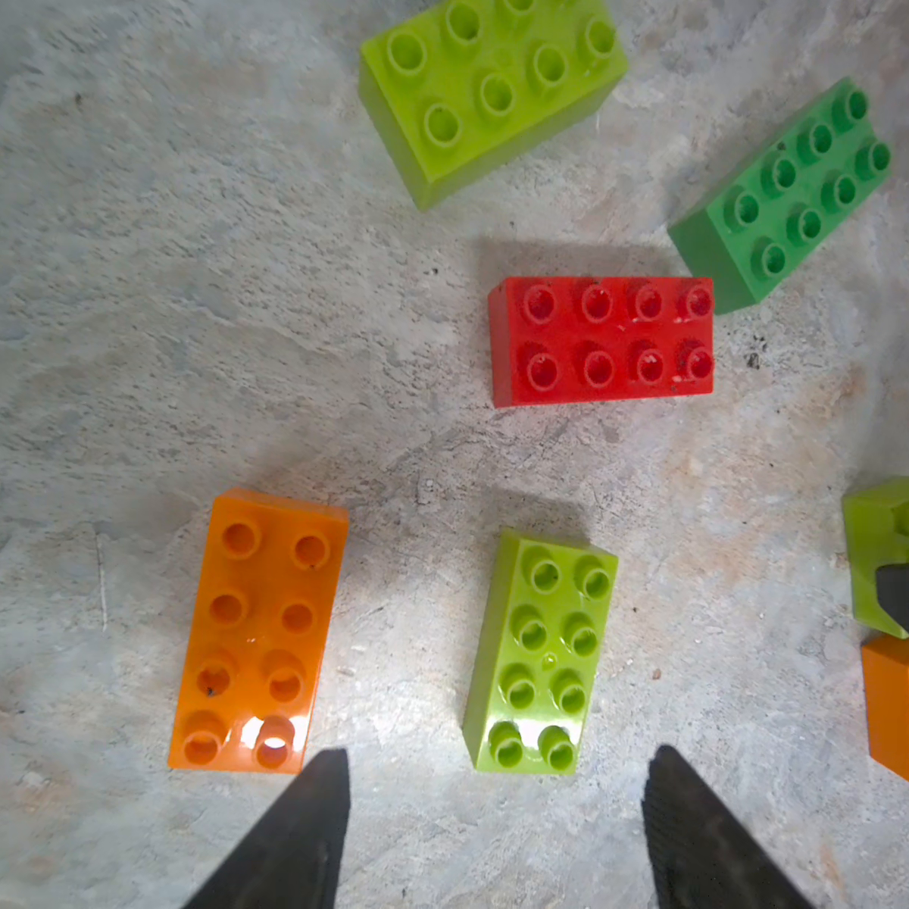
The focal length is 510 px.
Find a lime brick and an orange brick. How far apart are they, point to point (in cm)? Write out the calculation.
Lime brick: at (485, 73), depth ~ 12.3 cm
Orange brick: at (278, 541), depth ~ 12.1 cm
Difference across the image ~ 11.7 cm
Depth difference = 12.3 - 12.1 = 0.2 cm
Total distance = sqrt(difference across the image**2 + depth difference**2) = sqrt(11.7**2 + 0.2**2) = 11.7 cm
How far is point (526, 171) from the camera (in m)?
0.147
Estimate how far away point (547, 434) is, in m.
0.156
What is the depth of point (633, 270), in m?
0.158
